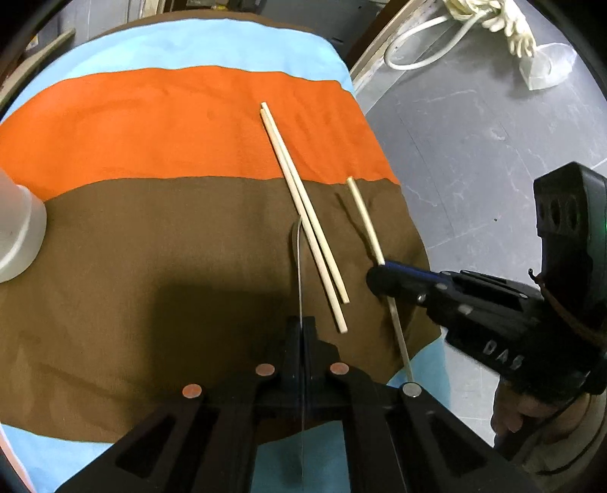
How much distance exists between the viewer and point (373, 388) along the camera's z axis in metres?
0.07

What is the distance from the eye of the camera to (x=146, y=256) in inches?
4.27

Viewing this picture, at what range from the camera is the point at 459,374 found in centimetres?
55.9

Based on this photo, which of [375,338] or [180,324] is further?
[375,338]

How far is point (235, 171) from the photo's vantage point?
0.15 meters

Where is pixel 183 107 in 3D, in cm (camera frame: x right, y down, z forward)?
(-9.6, -13.0, 14.2)

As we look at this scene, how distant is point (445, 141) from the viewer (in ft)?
1.71

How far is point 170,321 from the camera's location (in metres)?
0.11

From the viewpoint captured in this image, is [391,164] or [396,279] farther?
[391,164]

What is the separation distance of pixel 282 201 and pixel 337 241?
0.05 metres

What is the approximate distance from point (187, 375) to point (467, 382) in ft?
2.61

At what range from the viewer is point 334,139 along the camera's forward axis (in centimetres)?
19.9

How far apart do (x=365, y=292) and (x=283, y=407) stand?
0.11 meters

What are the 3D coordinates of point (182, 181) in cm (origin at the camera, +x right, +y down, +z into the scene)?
(-7.5, -5.3, 12.9)

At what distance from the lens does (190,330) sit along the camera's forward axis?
0.360 feet

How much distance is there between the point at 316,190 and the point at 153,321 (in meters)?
0.14

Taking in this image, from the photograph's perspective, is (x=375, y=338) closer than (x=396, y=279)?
No

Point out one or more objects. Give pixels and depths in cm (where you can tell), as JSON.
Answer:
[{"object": "white cup", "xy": [19, 235]}, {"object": "cloth", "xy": [152, 266], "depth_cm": 10.9}, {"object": "spoon", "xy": [300, 273], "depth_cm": 14.2}]
